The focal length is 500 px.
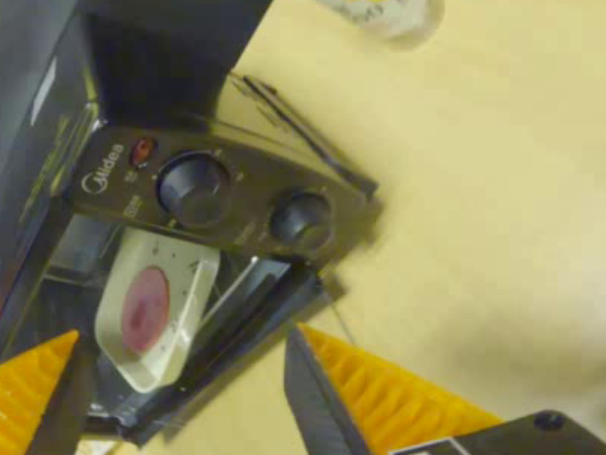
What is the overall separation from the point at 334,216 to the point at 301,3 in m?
0.297

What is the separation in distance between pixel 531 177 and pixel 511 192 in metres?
0.015

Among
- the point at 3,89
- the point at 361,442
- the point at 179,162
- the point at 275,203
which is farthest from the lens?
the point at 3,89

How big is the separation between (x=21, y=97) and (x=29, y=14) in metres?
0.120

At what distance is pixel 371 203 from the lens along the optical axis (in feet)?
1.084

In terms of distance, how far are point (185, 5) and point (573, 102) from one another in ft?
1.506

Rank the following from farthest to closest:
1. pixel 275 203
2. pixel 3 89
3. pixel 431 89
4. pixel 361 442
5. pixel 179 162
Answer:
pixel 3 89, pixel 431 89, pixel 275 203, pixel 179 162, pixel 361 442

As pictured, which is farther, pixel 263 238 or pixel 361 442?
pixel 263 238

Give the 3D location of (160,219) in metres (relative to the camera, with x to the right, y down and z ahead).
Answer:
(-0.071, -0.004, 0.236)

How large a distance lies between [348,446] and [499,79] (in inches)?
9.98

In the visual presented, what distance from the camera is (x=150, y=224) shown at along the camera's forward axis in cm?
23.5

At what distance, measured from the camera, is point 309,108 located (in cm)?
40.6

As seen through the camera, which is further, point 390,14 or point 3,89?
point 3,89

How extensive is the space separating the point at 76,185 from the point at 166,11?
40.5cm

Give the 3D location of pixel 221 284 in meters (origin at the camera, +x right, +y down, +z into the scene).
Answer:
(-0.053, 0.044, 0.318)

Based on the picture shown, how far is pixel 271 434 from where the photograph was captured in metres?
0.340

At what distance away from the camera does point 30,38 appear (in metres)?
0.456

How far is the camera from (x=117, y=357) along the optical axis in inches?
12.46

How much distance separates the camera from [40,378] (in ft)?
0.354

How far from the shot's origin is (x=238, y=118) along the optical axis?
0.910 ft

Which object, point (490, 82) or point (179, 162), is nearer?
point (179, 162)

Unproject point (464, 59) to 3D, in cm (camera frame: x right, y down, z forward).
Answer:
(11.3, -11.7, 29.0)

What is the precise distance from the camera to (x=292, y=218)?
267mm
